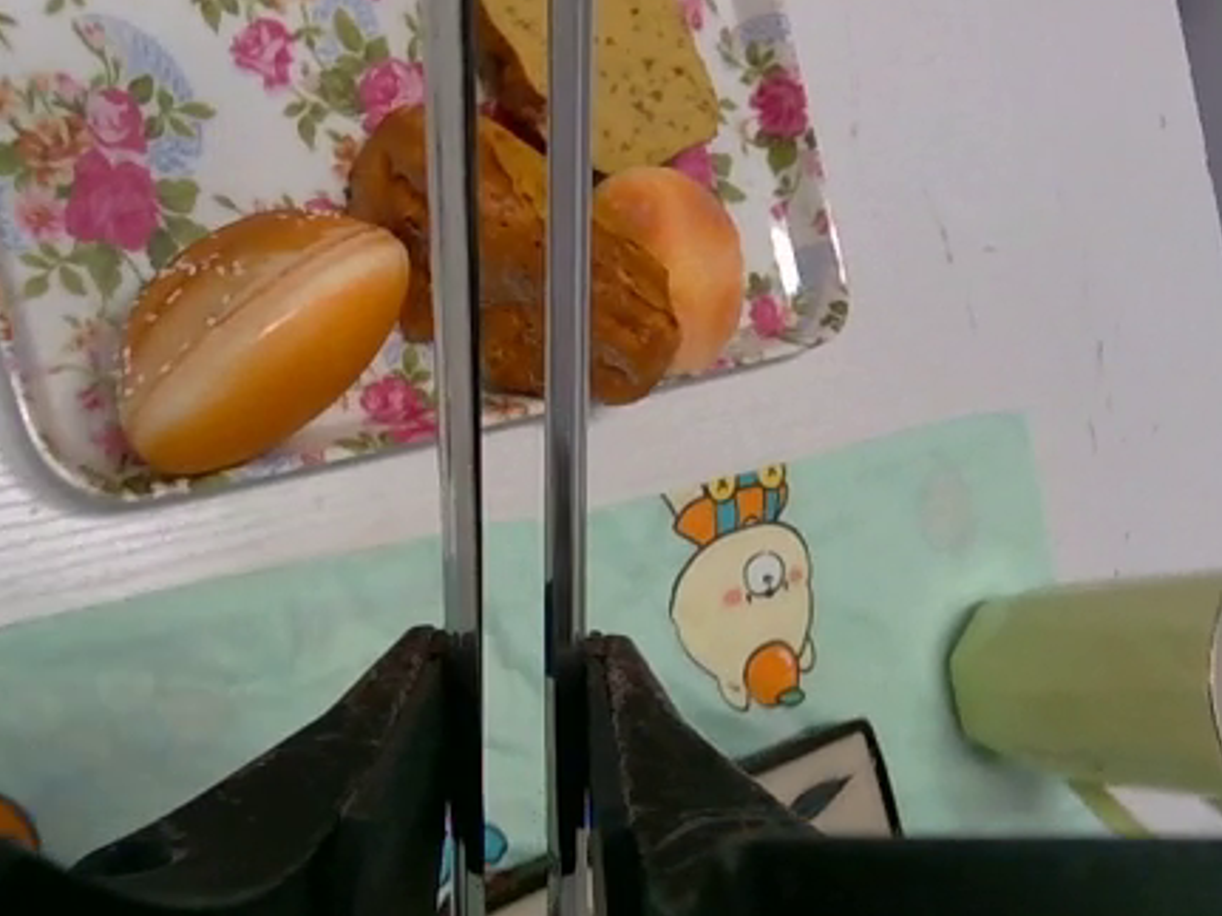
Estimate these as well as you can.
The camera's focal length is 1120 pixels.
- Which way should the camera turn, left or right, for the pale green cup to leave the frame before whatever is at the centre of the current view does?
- left
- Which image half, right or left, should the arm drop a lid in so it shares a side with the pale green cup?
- right
